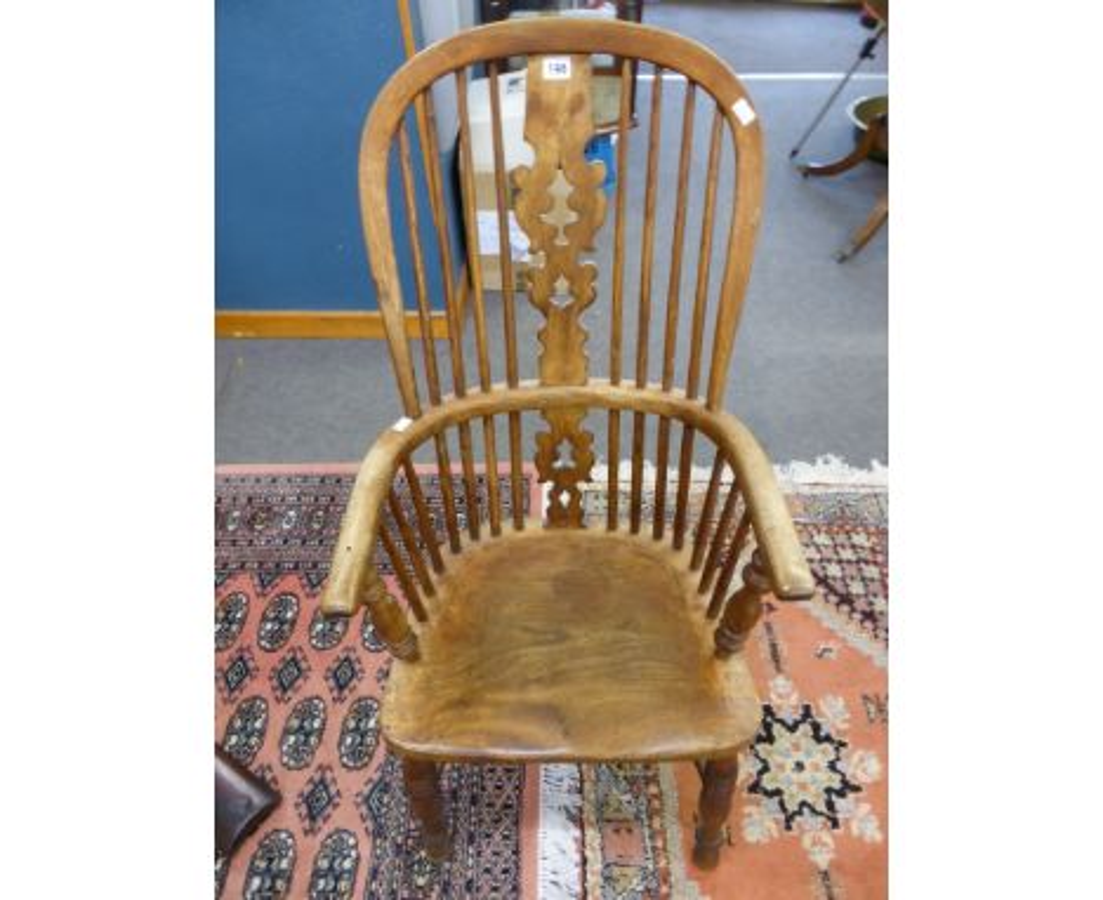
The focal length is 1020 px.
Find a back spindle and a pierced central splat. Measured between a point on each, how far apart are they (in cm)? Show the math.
Back spindle: at (505, 295), depth ≈ 138.6 cm
Pierced central splat: at (562, 262), depth ≈ 136.1 cm
Offset across the image ≈ 8.7 cm
Depth offset = 138.6 - 136.1 = 2.5 cm
Straight-line distance = √(offset across the image² + depth offset²) = √(8.7² + 2.5²) = 9.1 cm
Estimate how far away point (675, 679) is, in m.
1.327
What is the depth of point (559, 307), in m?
1.386
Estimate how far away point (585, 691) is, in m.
1.327
